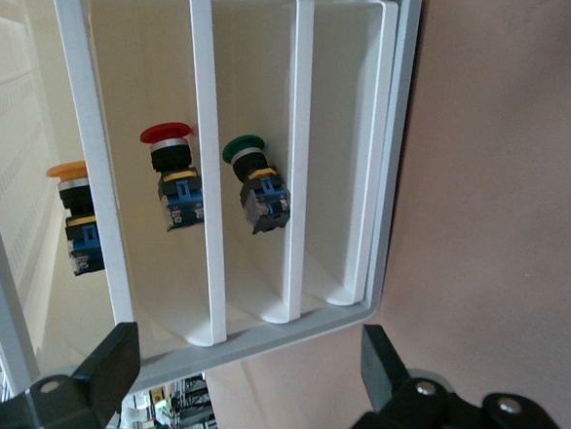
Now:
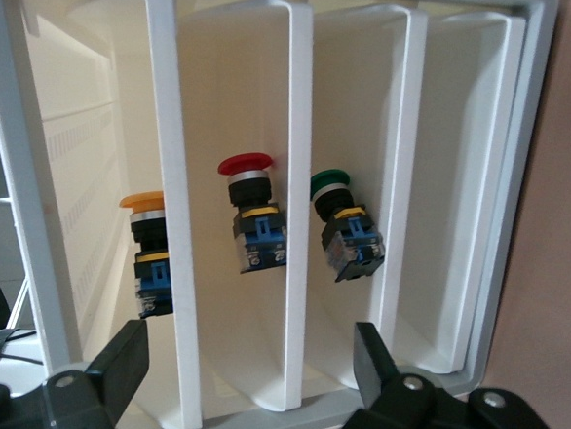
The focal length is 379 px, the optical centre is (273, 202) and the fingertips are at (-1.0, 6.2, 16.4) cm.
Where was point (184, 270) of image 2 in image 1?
[111, 230]
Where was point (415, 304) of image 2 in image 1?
[327, 250]
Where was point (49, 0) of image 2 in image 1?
out of view
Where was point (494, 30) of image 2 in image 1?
[374, 12]
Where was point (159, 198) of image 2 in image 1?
[83, 167]
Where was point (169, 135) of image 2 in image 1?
[85, 110]
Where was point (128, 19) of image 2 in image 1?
out of view
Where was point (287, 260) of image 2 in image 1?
[205, 217]
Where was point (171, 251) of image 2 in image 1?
[97, 214]
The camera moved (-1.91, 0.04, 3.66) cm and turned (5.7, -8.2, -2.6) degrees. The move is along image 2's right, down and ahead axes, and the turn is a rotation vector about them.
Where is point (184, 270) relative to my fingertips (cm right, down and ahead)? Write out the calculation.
Same point in image 1: (111, 230)
Lens distortion: small, but the shift is too small to rely on once the turn is undone
Estimated depth ~ 20.1 cm
Right of the camera = (x - centre x) * depth / focal length = (184 - 273) * 20.1 / 379 = -4.7 cm
Down from the camera = (y - centre y) * depth / focal length = (270 - 202) * 20.1 / 379 = 3.6 cm
From the fingertips = (right, down, depth) - fingertips = (-4.7, 3.6, 20.1) - (-1.0, 6.2, 16.4) = (-3.7, -2.6, 3.7) cm
Would the fingertips close on that exact spot? no
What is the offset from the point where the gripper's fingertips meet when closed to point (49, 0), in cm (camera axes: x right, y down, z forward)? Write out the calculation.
Same point in image 1: out of view, so can't triangulate
Estimated depth ~ 17.8 cm
Right of the camera ~ -10.7 cm
Down from the camera ~ -9.6 cm
From the fingertips = (right, down, depth) - fingertips = (-10.7, -9.6, 17.8) - (-1.0, 6.2, 16.4) = (-9.7, -15.8, 1.4) cm
Would the fingertips close on that exact spot? no
